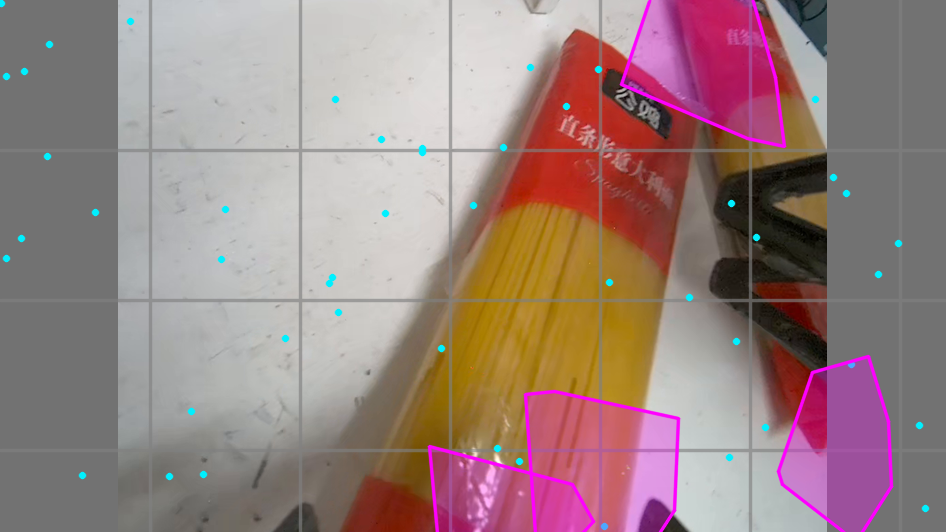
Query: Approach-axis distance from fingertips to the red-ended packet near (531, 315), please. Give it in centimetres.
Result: 7.0 centimetres
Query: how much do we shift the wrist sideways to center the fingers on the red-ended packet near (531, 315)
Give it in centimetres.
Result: Right: 2.1 centimetres
